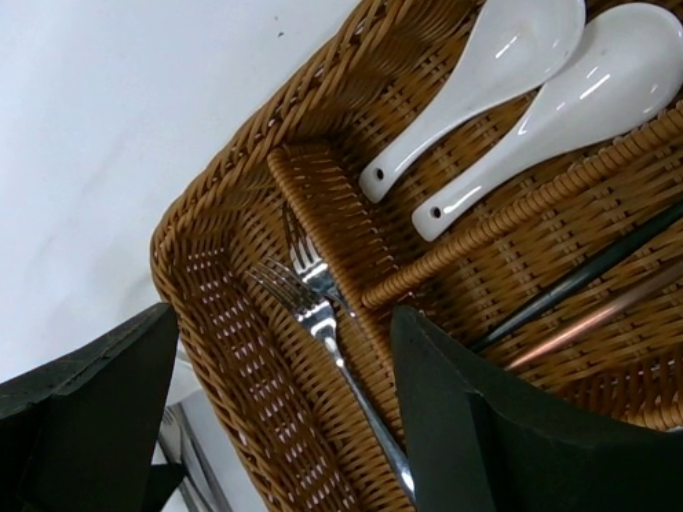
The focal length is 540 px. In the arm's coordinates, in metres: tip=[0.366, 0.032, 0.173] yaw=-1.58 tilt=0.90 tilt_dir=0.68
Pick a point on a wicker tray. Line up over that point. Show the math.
Wicker tray: pixel (653, 370)
Where the gripper would land: (435, 253)
Gap right in the picture ~ 0.078 m
Gap up in the picture ~ -0.045 m
Picture right, in the arm's axes = (cos(yaw), sin(yaw)) = (cos(-1.58), sin(-1.58)) = (-0.009, -1.000)
Picture up, in the arm's axes = (-sin(yaw), cos(yaw)) = (1.000, -0.009)
Move = gap right * picture right + gap up * picture up = 0.078 * (-0.009, -1.000) + (-0.045) * (1.000, -0.009) = (-0.046, -0.078) m
Target = tip + move = (0.366, 0.032) + (-0.046, -0.078) = (0.320, -0.046) m
Length of the move = sqrt((-0.046)**2 + (-0.078)**2) = 0.091 m
Lined up before the move (within 0.02 m)? 0.091 >= 0.02, so no
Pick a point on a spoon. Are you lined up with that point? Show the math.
Spoon: pixel (525, 37)
Where the gripper would land: (435, 253)
Gap right in the picture ~ 0.020 m
Gap up in the picture ~ 0.086 m
Picture right, in the arm's axes = (cos(yaw), sin(yaw)) = (cos(-1.58), sin(-1.58)) = (-0.009, -1.000)
Picture up, in the arm's axes = (-sin(yaw), cos(yaw)) = (1.000, -0.009)
Move = gap right * picture right + gap up * picture up = 0.020 * (-0.009, -1.000) + 0.086 * (1.000, -0.009) = (0.086, -0.021) m
Target = tip + move = (0.366, 0.032) + (0.086, -0.021) = (0.452, 0.011) m
Length of the move = sqrt(0.086**2 + (-0.021)**2) = 0.089 m
Lined up (within 0.02 m)? 0.089 >= 0.02, so no
